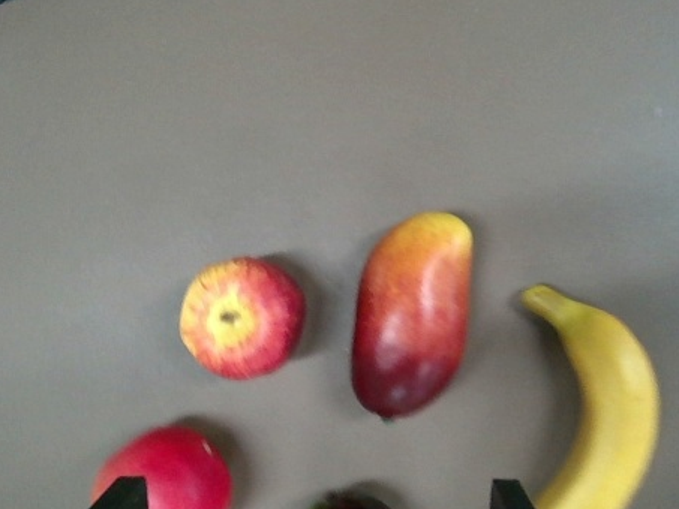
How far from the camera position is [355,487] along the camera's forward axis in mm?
369

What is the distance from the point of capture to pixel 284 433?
376mm

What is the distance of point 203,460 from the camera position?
33.9 centimetres

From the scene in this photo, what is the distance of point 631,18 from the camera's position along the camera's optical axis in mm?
351

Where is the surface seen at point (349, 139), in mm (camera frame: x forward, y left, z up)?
(372, -7, 72)

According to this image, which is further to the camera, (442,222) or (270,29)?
(270,29)

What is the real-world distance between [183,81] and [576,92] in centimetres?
24.8

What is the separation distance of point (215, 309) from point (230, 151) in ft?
0.382

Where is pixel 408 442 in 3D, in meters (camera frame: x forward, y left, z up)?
(0.365, -0.044, -0.121)

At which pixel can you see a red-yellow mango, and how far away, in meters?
(411, 313), 0.310 meters

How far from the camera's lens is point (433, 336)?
0.311 m

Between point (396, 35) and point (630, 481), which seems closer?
point (630, 481)

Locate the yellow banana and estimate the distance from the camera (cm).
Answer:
(606, 433), 31.7 cm

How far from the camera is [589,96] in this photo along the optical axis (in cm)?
35.4

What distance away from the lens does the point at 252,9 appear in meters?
0.382

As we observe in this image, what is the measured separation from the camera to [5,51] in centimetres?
40.3

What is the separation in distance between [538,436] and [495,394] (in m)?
0.038

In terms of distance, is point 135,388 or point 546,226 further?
point 135,388

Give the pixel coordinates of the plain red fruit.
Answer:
[171, 491]

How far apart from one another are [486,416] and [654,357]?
10.9 centimetres
